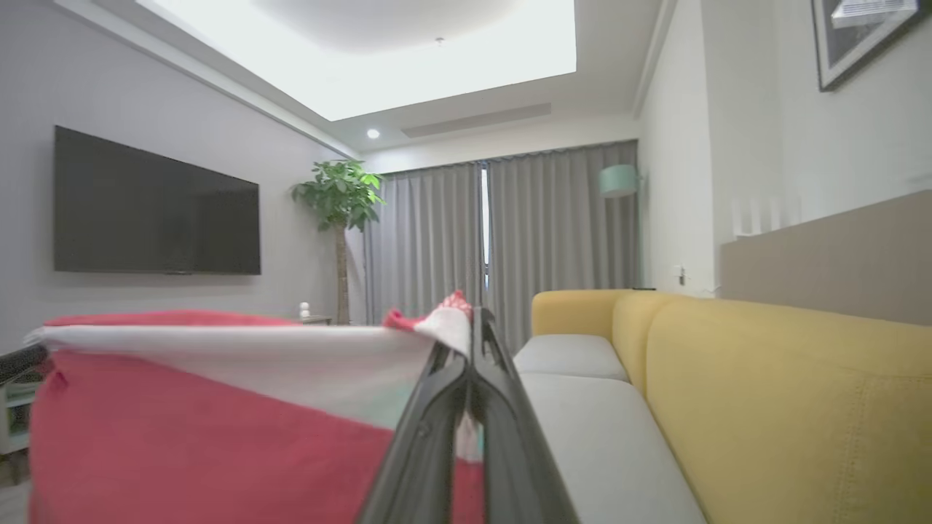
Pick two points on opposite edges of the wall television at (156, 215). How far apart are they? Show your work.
True size ≈ 71.5 cm
Endpoints: (155, 274), (158, 154)
Size in the image = √((158 - 155)² + (274 - 154)²) = 120 px
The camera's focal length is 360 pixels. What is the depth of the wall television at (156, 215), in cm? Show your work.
Distance = focal length · true size / size in the image = 360 · 71.5 / 120 = 214.5 cm
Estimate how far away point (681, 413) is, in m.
0.89
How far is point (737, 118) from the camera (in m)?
1.45
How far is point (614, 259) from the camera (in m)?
3.40
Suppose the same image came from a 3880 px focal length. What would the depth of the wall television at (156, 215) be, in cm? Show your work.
Distance = focal length · true size / size in the image = 3880 · 71.5 / 120 = 2311.8 cm
